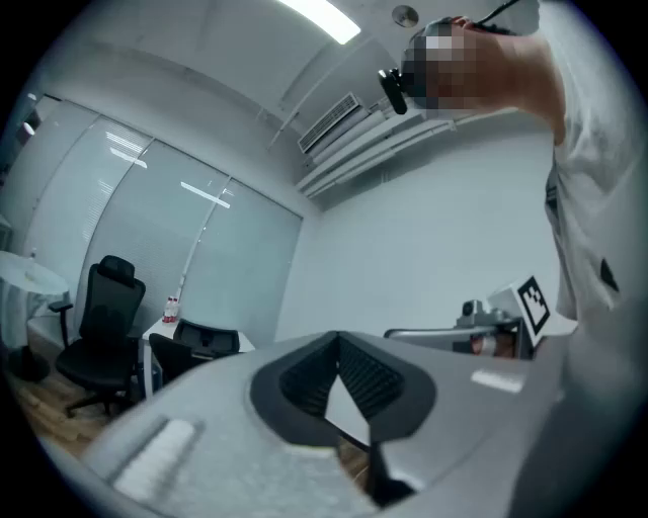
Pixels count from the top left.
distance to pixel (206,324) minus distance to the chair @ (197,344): 2 ft
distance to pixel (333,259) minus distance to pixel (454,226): 3 ft
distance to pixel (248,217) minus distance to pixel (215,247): 1 ft
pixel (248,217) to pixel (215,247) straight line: 2 ft
